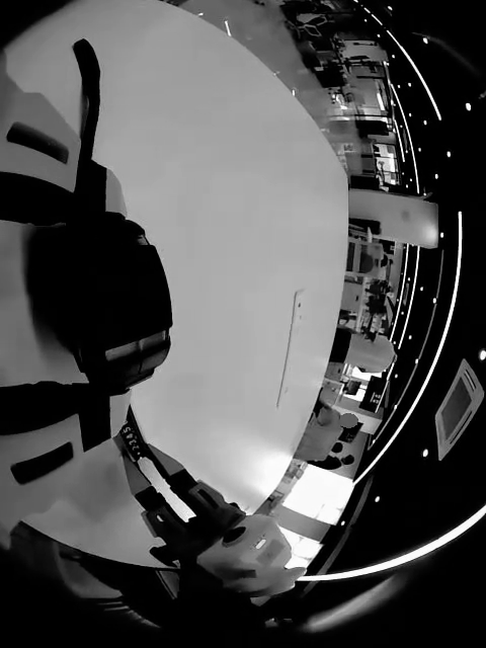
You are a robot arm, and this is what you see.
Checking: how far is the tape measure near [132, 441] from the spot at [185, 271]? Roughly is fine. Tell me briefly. About 17 cm.
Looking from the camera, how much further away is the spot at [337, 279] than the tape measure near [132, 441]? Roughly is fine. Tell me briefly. 55 cm, approximately.
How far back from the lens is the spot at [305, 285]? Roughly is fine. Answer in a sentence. The camera is 44 cm from the spot at [305, 285].
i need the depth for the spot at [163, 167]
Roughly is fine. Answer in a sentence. It's 14 cm away.
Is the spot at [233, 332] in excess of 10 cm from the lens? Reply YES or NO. YES
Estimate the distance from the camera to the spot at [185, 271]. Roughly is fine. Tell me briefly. Looks like 19 cm.
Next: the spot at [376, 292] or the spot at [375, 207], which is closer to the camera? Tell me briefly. Closer: the spot at [376, 292]
